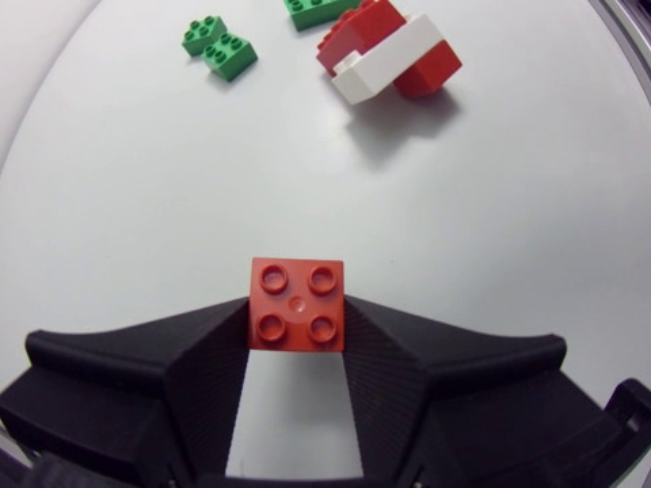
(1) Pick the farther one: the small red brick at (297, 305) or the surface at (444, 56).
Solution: the surface at (444, 56)
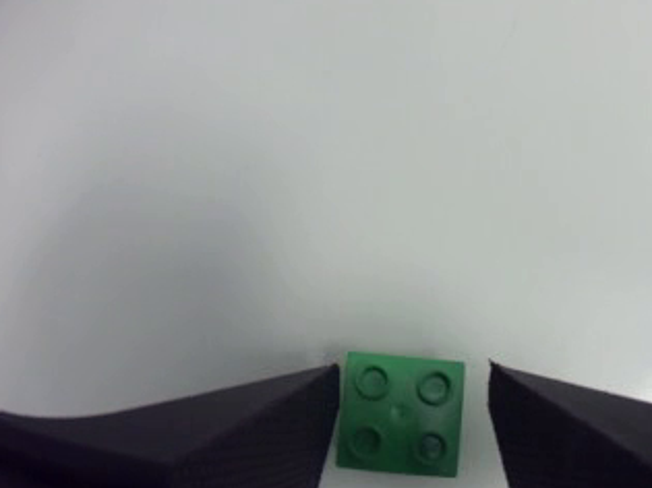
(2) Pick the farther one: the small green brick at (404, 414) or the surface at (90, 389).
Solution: the surface at (90, 389)
